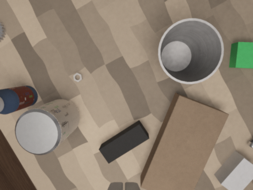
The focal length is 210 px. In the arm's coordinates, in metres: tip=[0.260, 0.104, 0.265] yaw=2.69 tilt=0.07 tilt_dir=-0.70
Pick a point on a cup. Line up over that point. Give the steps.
Cup: at (190, 51)
Spot straight below the gripper: (134, 98)
Gap right in the picture ~ 0.105 m
Gap up in the picture ~ 0.092 m
Picture right, in the arm's axes = (cos(yaw), sin(yaw)) = (cos(2.69), sin(2.69)) = (-0.900, 0.436)
Picture up, in the arm's axes = (-sin(yaw), cos(yaw)) = (-0.436, -0.900)
Move = gap right * picture right + gap up * picture up = 0.105 * (-0.900, 0.436) + 0.092 * (-0.436, -0.900) = (-0.135, -0.037) m
New position = tip + move = (0.260, 0.104) + (-0.135, -0.037) = (0.125, 0.067) m
Distance to move = sqrt((-0.135)**2 + (-0.037)**2) = 0.140 m
Already lined up (within 0.02 m)? 0.140 >= 0.02, so no
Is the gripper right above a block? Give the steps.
Block: at (124, 142)
Spot straight below the gripper: (134, 98)
Gap right in the picture ~ -0.017 m
Gap up in the picture ~ -0.079 m
Picture right, in the arm's axes = (cos(yaw), sin(yaw)) = (cos(2.69), sin(2.69)) = (-0.900, 0.436)
Picture up, in the arm's axes = (-sin(yaw), cos(yaw)) = (-0.436, -0.900)
Move = gap right * picture right + gap up * picture up = -0.017 * (-0.900, 0.436) + (-0.079) * (-0.436, -0.900) = (0.050, 0.064) m
New position = tip + move = (0.260, 0.104) + (0.050, 0.064) = (0.310, 0.168) m
Distance to move = sqrt(0.050**2 + 0.064**2) = 0.081 m
Lined up (within 0.02 m)? 0.081 >= 0.02, so no
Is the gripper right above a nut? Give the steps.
Nut: at (75, 77)
Spot straight below the gripper: (134, 98)
Gap right in the picture ~ -0.116 m
Gap up in the picture ~ 0.040 m
Picture right, in the arm's axes = (cos(yaw), sin(yaw)) = (cos(2.69), sin(2.69)) = (-0.900, 0.436)
Picture up, in the arm's axes = (-sin(yaw), cos(yaw)) = (-0.436, -0.900)
Move = gap right * picture right + gap up * picture up = -0.116 * (-0.900, 0.436) + 0.040 * (-0.436, -0.900) = (0.087, -0.087) m
New position = tip + move = (0.260, 0.104) + (0.087, -0.087) = (0.347, 0.017) m
Distance to move = sqrt(0.087**2 + (-0.087)**2) = 0.123 m
Lined up (within 0.02 m)? 0.123 >= 0.02, so no
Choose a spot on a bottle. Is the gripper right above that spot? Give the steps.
Bottle: at (16, 99)
Spot straight below the gripper: (134, 98)
Gap right in the picture ~ -0.198 m
Gap up in the picture ~ 0.005 m
Picture right, in the arm's axes = (cos(yaw), sin(yaw)) = (cos(2.69), sin(2.69)) = (-0.900, 0.436)
Picture up, in the arm's axes = (-sin(yaw), cos(yaw)) = (-0.436, -0.900)
Move = gap right * picture right + gap up * picture up = -0.198 * (-0.900, 0.436) + 0.005 * (-0.436, -0.900) = (0.176, -0.091) m
New position = tip + move = (0.260, 0.104) + (0.176, -0.091) = (0.436, 0.013) m
Distance to move = sqrt(0.176**2 + (-0.091)**2) = 0.198 m
Lined up (within 0.02 m)? 0.198 >= 0.02, so no
